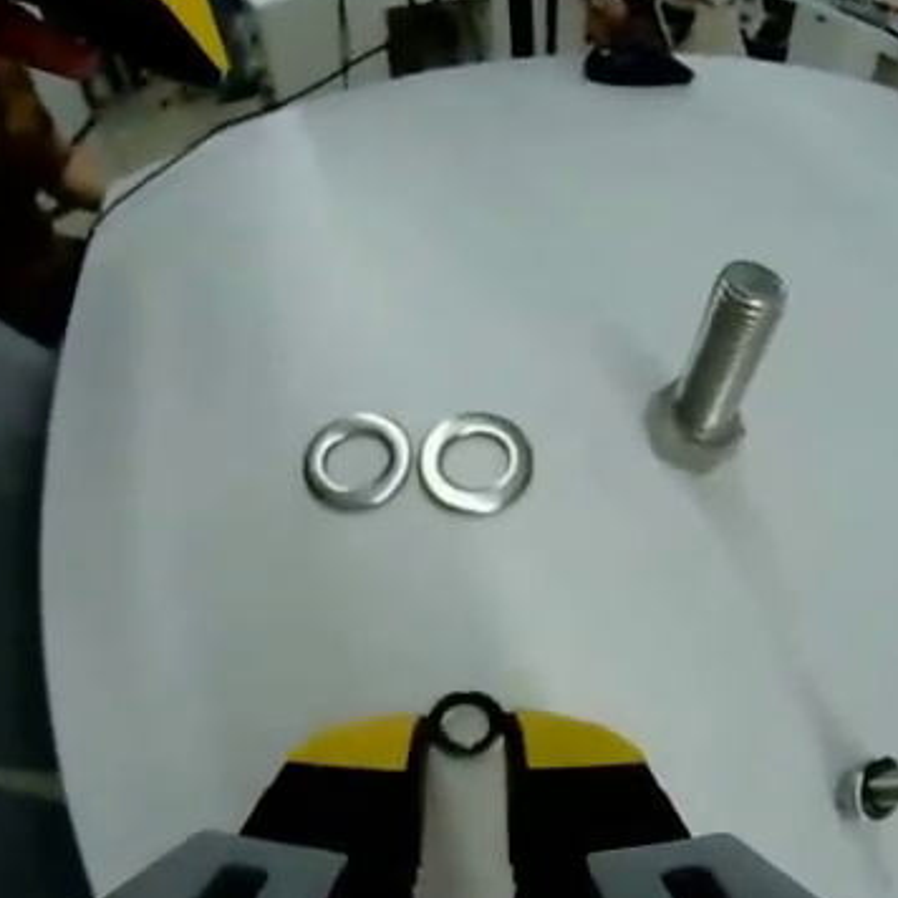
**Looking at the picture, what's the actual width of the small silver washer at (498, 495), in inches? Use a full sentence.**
A grasp on the small silver washer at (498, 495) requires a jaw opening of about 1.4 in.

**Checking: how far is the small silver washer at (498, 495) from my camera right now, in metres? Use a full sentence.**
The camera sees the small silver washer at (498, 495) at a depth of 0.162 m.

